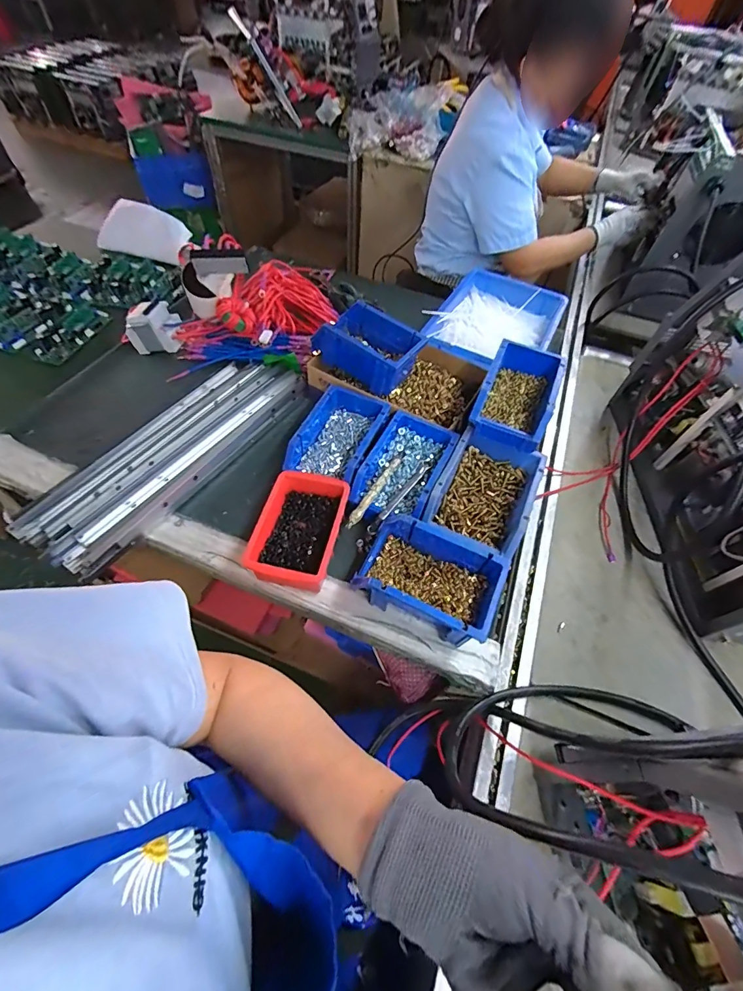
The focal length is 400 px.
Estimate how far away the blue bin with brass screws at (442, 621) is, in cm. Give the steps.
Edges: (370, 549), (496, 612)
Actual size across the view ≈ 17.1 cm
Size in pixels = √((496 - 370)² + (612 - 549)²) = 141 px
Depth = focal length × actual size / size in pixels = 400 × 17.1 / 141 = 48.5 cm
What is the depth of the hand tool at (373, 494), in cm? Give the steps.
Edges: (400, 453), (347, 529)
Actual size across the view ≈ 12.6 cm
Size in pixels = √((400 - 347)² + (529 - 453)²) = 93 px
Depth = focal length × actual size / size in pixels = 400 × 12.6 / 93 = 54.2 cm
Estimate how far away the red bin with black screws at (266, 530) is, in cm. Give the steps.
Edges: (313, 474), (280, 585)
Actual size across the view ≈ 15.0 cm
Size in pixels = √((313 - 280)² + (585 - 474)²) = 116 px
Depth = focal length × actual size / size in pixels = 400 × 15.0 / 116 = 51.7 cm
